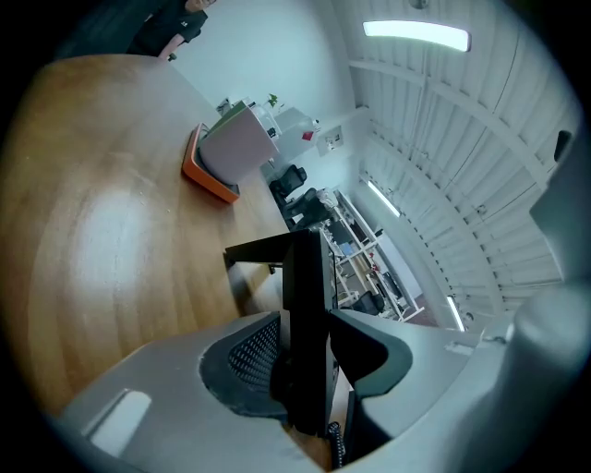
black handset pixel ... x=309, y=305
